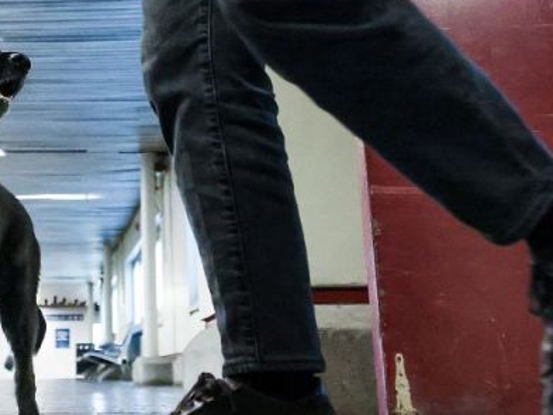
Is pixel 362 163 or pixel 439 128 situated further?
pixel 362 163

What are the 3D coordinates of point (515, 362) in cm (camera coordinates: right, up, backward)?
(61, -40, -316)

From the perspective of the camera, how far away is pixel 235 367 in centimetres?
163

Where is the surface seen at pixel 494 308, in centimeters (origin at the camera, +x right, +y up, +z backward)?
(57, -26, -318)

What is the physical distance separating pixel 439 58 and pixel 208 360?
5.06m

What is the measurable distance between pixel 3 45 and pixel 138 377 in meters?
5.37

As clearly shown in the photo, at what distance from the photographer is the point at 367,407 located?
383 cm

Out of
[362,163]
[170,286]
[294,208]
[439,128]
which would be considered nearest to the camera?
[439,128]

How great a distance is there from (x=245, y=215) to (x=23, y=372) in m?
1.92

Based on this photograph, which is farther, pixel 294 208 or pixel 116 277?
pixel 116 277

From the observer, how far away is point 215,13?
1637 millimetres

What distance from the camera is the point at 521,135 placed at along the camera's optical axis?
53.3 inches

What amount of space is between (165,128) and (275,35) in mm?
470

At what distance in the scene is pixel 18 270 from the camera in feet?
11.6

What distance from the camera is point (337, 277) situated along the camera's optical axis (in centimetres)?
416

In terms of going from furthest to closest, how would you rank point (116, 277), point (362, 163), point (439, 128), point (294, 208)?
point (116, 277), point (362, 163), point (294, 208), point (439, 128)

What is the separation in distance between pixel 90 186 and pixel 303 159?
1410 centimetres

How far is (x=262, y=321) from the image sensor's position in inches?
63.4

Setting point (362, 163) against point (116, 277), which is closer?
point (362, 163)

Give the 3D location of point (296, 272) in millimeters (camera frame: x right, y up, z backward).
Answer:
(24, -92, -1644)

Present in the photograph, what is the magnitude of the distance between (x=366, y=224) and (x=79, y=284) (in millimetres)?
32398

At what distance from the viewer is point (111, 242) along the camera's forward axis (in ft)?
82.8

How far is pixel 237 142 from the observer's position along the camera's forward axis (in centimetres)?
163
